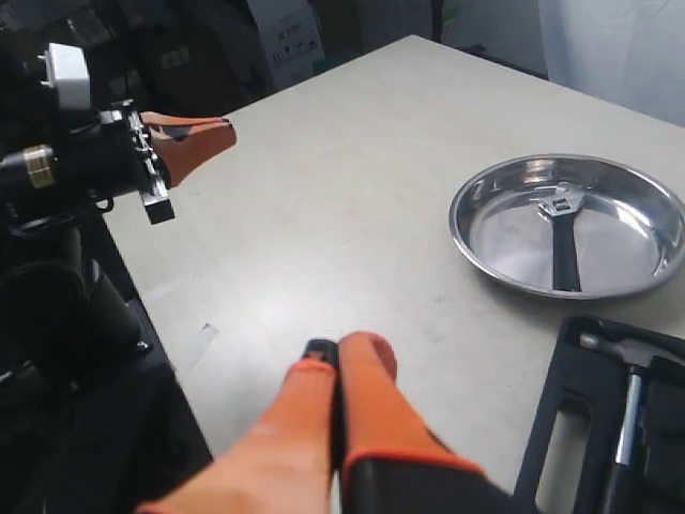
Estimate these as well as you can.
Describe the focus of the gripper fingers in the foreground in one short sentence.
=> The gripper fingers in the foreground are blurry, especially toward the bottom edge.
What's the depth of the bowl at (503,229) in this frame?
=> 0.614 m
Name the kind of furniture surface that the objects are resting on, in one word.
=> Table
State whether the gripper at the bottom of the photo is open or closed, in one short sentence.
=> The gripper is closed, with its orange fingertips together.
